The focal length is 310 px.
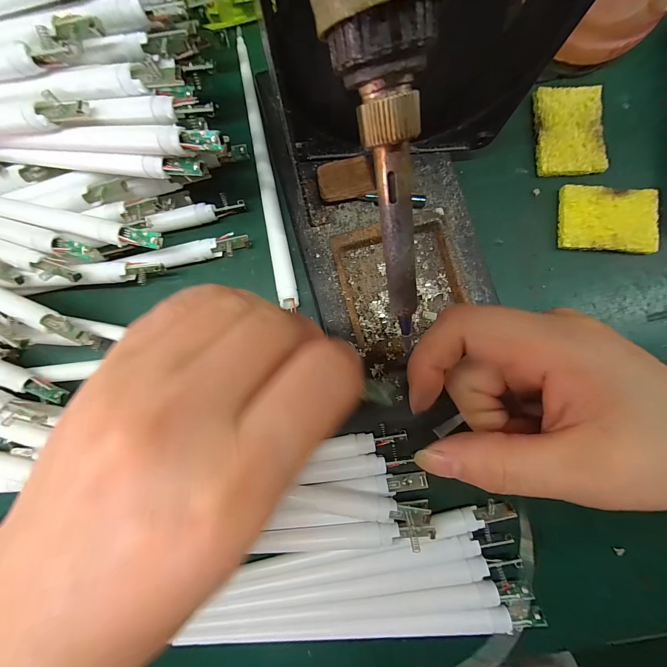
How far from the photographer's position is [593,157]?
0.190 meters

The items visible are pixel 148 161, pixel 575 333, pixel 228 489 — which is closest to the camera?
pixel 228 489

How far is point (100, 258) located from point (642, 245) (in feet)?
1.052

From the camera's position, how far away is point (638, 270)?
19.0 cm

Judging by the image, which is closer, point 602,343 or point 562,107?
point 602,343

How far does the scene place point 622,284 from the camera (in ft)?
0.617

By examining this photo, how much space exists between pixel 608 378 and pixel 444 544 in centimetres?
12.2

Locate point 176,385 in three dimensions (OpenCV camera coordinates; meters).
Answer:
(-0.041, 0.014, 0.080)

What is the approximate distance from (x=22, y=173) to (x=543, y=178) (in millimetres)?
305

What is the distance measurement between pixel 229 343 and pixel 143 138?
0.393 ft

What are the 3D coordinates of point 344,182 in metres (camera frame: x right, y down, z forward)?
(0.006, -0.086, 0.177)

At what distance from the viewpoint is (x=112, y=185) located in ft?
0.550

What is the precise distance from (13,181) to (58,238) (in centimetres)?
5.0

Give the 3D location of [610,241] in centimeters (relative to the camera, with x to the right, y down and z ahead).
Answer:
(16.5, -5.5, 18.4)

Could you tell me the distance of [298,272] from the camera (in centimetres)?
19.2

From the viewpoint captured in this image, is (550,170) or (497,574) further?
(550,170)

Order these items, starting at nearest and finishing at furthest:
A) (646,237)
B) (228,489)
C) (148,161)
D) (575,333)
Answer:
(228,489) → (575,333) → (148,161) → (646,237)

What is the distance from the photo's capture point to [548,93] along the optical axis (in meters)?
0.193

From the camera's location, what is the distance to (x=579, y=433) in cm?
10.5

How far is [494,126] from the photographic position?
17.0 cm

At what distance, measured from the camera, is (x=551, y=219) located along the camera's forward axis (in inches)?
7.60

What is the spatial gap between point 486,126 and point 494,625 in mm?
265

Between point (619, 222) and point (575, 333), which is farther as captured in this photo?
point (619, 222)
